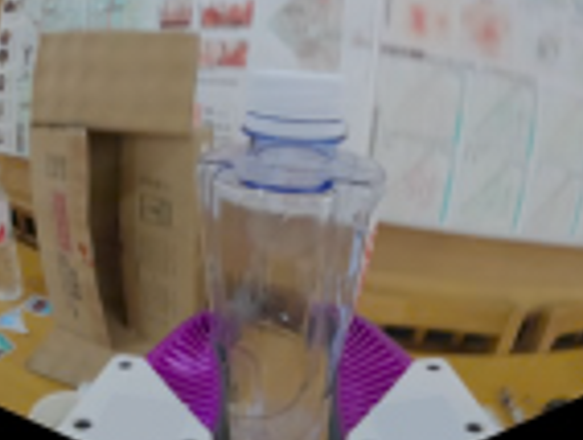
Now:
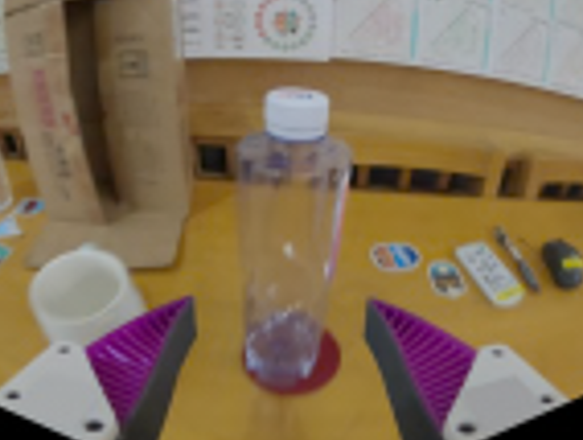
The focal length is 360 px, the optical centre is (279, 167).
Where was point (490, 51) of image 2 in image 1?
[521, 212]
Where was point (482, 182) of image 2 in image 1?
[496, 341]
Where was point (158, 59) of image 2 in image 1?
[180, 211]
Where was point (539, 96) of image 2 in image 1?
[565, 251]
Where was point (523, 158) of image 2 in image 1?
[541, 312]
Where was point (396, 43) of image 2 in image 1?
[426, 206]
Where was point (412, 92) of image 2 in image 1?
[438, 254]
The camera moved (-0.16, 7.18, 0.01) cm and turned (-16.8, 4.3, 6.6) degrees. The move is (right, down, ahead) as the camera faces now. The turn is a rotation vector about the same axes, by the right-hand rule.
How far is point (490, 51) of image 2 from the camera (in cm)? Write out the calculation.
Same point in image 1: (521, 212)
Lens distortion: too large to triangulate
Depth by eye: about 46.2 cm
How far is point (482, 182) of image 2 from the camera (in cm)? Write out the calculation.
Same point in image 1: (496, 341)
Lens distortion: too large to triangulate
Depth by eye: about 54.2 cm
